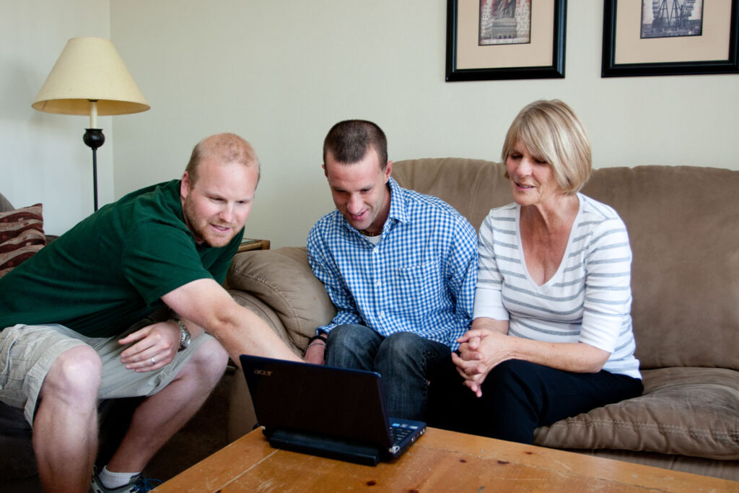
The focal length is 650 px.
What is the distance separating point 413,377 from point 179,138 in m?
1.92

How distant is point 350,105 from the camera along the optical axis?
2684 mm

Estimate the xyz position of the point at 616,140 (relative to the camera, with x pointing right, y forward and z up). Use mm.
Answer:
(866, 2291, 372)

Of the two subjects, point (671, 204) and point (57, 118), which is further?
point (57, 118)

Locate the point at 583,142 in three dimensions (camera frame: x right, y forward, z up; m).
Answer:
(0.52, 1.58, 0.25)

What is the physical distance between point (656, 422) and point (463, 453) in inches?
22.6

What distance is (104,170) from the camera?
3.19 metres

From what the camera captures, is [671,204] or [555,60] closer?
[671,204]

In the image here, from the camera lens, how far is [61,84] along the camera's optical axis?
8.17 ft

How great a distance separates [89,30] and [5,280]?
1.74 m

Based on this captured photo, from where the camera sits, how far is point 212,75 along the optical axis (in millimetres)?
2955

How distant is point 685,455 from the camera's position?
56.5 inches

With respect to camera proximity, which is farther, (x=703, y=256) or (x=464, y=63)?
(x=464, y=63)

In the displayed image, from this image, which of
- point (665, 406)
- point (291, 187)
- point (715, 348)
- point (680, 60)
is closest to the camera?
point (665, 406)

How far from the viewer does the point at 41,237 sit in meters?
2.10

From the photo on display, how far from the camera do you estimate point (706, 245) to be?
6.13 ft

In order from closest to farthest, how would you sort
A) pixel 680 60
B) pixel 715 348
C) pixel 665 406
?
pixel 665 406, pixel 715 348, pixel 680 60

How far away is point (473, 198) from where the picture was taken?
2146 mm

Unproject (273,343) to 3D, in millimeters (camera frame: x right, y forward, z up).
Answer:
(-198, 1356, -201)

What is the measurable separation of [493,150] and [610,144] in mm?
415

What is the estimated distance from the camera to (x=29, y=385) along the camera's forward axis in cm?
147

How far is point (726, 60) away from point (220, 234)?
5.60 ft

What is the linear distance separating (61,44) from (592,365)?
8.56 ft
